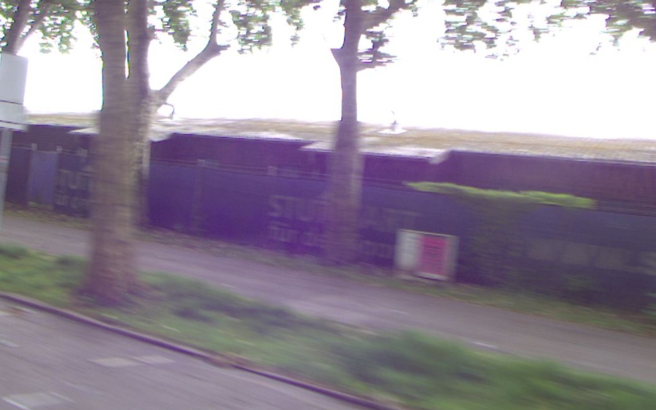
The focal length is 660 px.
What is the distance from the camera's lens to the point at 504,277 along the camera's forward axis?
14.7m

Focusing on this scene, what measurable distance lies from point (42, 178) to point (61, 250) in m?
10.5

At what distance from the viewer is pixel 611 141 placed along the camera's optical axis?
21240 millimetres

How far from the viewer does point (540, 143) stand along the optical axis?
68.8ft

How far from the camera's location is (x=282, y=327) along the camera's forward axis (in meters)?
8.85

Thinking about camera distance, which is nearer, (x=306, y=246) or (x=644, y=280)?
(x=644, y=280)

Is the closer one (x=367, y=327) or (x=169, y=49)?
(x=367, y=327)

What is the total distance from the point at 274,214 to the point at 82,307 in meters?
9.09

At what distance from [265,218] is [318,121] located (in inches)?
429

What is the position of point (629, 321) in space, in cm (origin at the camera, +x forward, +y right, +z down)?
(1218, 545, 204)

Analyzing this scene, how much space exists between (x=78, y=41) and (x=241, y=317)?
27.8 m

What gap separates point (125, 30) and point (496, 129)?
17.8m

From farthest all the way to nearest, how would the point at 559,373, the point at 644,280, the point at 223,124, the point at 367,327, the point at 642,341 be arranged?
the point at 223,124 > the point at 644,280 > the point at 642,341 > the point at 367,327 > the point at 559,373

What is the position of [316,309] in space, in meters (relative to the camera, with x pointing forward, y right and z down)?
(10.00, -0.19, 1.54)

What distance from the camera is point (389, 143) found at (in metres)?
21.8

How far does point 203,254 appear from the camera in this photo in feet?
50.9

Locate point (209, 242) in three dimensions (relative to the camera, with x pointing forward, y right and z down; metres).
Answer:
(17.52, -3.22, 0.97)

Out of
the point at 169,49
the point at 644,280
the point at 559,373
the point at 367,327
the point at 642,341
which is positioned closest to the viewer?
the point at 559,373

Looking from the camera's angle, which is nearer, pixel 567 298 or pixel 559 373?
pixel 559 373

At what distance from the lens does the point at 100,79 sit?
8.79 metres

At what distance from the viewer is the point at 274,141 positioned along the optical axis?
23.2m

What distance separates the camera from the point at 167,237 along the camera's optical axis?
17680mm

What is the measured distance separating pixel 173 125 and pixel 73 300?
19483mm
